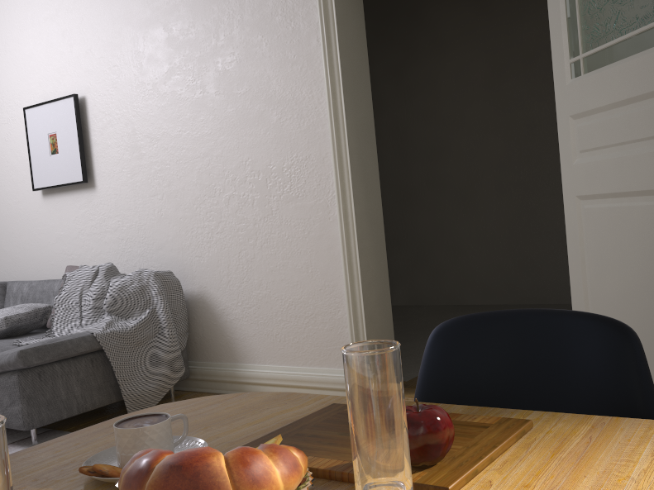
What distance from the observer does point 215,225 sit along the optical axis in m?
4.24

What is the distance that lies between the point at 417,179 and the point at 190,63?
11.4 feet

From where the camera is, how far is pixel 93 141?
189 inches

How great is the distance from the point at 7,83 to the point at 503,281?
4.47 meters

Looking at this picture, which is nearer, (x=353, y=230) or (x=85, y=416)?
(x=353, y=230)

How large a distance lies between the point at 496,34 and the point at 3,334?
4.80 metres

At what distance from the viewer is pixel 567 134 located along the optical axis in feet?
9.53

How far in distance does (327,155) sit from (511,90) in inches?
136

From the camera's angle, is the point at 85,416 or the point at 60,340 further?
the point at 85,416

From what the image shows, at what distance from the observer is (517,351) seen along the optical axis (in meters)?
1.17

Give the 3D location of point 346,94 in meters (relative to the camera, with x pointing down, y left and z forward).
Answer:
(-0.75, -0.10, 3.67)

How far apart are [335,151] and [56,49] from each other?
7.82 ft

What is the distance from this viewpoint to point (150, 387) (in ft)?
13.0

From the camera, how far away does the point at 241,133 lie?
4059mm

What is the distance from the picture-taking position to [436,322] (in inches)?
243

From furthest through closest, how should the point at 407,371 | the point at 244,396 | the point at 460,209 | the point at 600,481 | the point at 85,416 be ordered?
the point at 460,209 → the point at 407,371 → the point at 85,416 → the point at 244,396 → the point at 600,481

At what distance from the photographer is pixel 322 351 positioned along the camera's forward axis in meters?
3.87

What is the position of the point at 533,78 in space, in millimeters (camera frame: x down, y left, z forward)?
(-1484, -1836, 6470)

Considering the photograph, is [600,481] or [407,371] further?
[407,371]

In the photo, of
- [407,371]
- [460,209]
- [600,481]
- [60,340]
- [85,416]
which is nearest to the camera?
[600,481]

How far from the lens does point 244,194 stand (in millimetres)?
4086

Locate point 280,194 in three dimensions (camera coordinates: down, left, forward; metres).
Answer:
(-0.27, 0.25, 3.94)

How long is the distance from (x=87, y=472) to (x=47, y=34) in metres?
4.84
